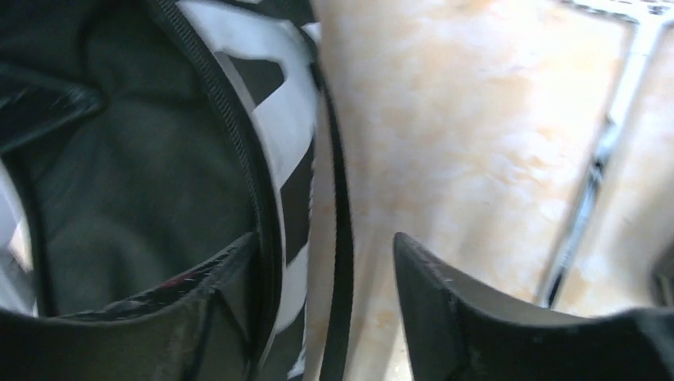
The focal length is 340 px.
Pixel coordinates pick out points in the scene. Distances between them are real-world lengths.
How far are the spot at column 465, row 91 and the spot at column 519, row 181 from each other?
About 7.3 centimetres.
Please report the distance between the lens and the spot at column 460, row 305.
About 7.5 centimetres.
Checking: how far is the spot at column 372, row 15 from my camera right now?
About 28.8 centimetres.
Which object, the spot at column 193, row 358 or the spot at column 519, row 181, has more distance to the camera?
The spot at column 519, row 181.
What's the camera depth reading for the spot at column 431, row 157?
About 24.2 centimetres.
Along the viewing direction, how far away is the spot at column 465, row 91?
About 23.9 centimetres.
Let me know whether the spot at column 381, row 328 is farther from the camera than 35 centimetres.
Nope.
